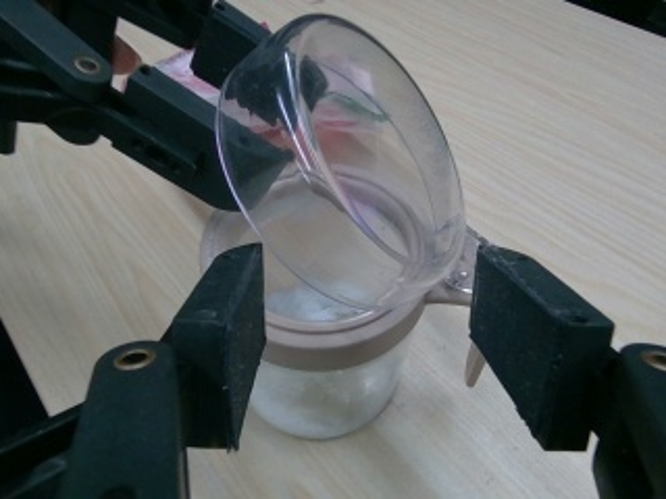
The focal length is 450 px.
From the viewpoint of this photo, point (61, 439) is 5.9 cm away.
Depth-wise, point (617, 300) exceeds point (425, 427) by 4.6 cm.
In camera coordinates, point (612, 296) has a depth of 25.2 cm.
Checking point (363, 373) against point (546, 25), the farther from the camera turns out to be point (546, 25).
